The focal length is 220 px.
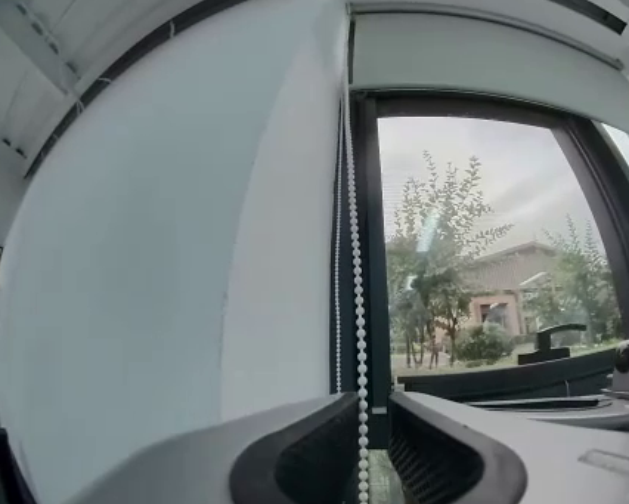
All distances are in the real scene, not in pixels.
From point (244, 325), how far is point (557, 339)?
51.9 centimetres

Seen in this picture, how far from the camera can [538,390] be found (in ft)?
0.663

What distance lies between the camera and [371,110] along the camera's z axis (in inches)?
21.40

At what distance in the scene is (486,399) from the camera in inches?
9.16

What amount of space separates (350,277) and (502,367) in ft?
1.019

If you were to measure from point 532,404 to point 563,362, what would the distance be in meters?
0.105

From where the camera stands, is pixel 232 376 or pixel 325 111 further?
pixel 325 111

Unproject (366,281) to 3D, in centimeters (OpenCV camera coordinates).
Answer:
(8.8, 4.9, 36.7)

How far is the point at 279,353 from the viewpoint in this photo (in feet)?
0.558

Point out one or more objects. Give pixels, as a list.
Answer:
- chain (358,284)
- roller blind (483,53)

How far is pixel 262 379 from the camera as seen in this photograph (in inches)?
5.50

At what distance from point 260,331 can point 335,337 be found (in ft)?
0.614

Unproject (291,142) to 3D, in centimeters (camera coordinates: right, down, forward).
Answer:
(-2.6, -11.1, 22.6)

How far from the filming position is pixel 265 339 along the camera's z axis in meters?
0.153

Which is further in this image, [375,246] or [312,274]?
[375,246]

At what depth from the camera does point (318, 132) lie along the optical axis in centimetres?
32.2

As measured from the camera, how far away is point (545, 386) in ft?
0.656

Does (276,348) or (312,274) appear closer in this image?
(276,348)
